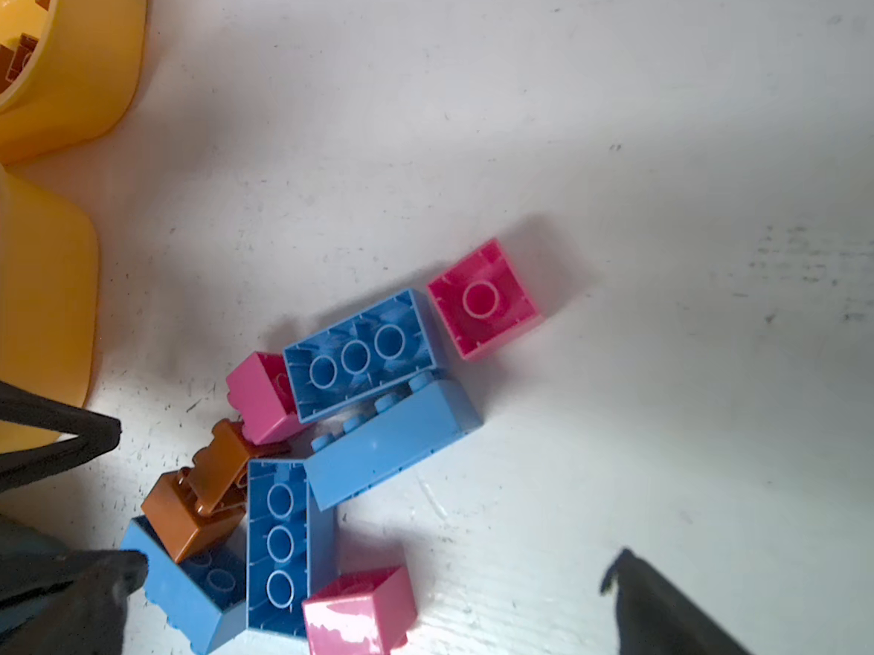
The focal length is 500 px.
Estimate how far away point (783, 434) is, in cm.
15.9
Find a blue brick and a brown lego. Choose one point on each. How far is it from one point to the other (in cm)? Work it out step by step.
Blue brick: pixel (198, 592), depth ≈ 20.9 cm
Brown lego: pixel (188, 533), depth ≈ 21.5 cm
Difference across the image ≈ 2.1 cm
Depth difference = 21.5 - 20.9 = 0.6 cm
Straight-line distance = √(difference across the image² + depth difference²) = √(2.1² + 0.6²) = 2.2 cm
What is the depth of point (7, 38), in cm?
39.4
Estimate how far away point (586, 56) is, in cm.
20.2
